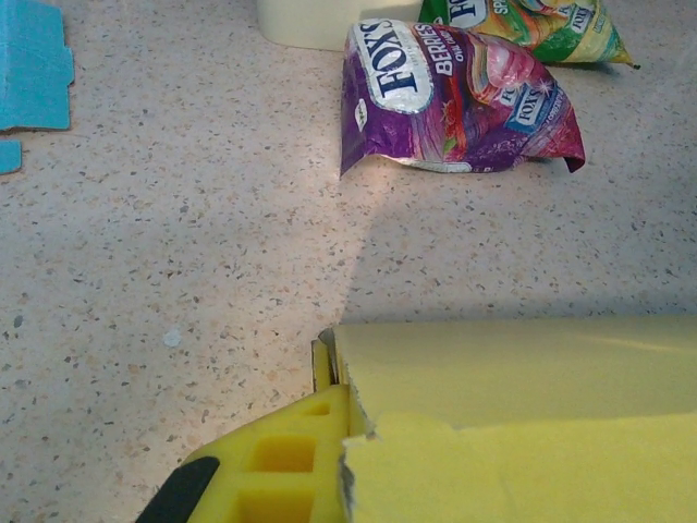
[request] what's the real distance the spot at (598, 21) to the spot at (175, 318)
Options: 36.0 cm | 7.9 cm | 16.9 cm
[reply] 36.0 cm
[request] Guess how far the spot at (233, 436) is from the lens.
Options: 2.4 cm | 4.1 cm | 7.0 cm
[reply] 7.0 cm
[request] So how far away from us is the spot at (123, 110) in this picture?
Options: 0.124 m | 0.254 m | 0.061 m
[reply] 0.254 m
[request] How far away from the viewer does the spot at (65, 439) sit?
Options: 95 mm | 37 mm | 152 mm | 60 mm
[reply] 152 mm
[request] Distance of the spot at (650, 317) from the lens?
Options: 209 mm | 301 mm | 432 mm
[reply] 209 mm
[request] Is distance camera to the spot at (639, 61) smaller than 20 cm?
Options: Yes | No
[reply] No
